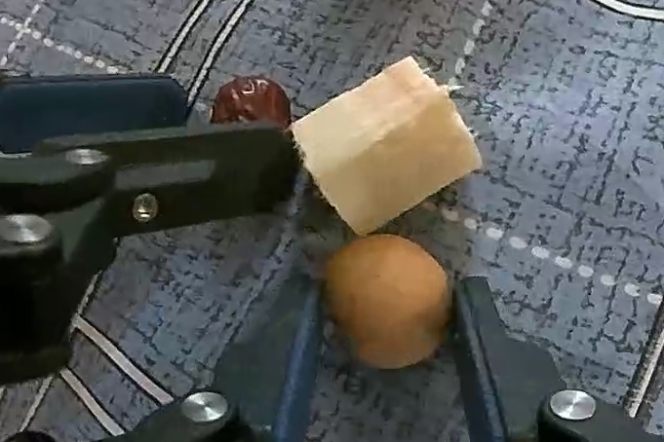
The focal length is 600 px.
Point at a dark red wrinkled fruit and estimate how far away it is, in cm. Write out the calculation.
Location: (260, 99)
Opposite edges: (214, 98), (289, 103)
Size in the image = √((289 - 214)² + (103 - 98)²) = 75 px
Physical size ≈ 1.9 cm
Distance from the camera = focal length × physical size / size in the image = 600 × 1.9 / 75 = 15.2 cm
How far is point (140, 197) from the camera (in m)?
0.093
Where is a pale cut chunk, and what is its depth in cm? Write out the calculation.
Location: (379, 148)
Opposite edges: (318, 185), (453, 105)
Size in the image = √((453 - 318)² + (185 - 105)²) = 157 px
Physical size ≈ 3.1 cm
Distance from the camera = focal length × physical size / size in the image = 600 × 3.1 / 157 = 11.8 cm
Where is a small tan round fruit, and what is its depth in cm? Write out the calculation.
Location: (385, 288)
Opposite edges: (358, 239), (424, 359)
Size in the image = √((424 - 358)² + (359 - 239)²) = 137 px
Physical size ≈ 2.8 cm
Distance from the camera = focal length × physical size / size in the image = 600 × 2.8 / 137 = 12.3 cm
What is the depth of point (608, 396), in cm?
11.2
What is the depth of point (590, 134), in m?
0.136
